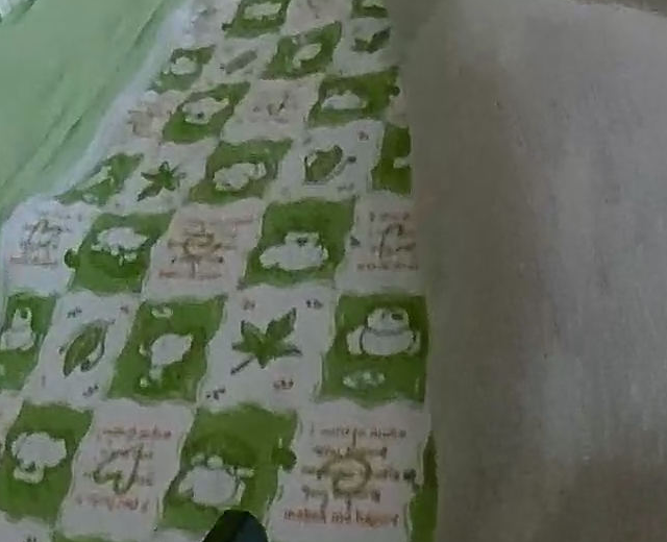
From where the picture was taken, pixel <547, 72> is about 0.192 m away.
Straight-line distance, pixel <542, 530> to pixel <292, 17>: 0.331 m.
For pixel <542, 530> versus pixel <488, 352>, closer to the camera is pixel <542, 530>.
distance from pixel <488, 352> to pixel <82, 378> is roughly 0.159 m
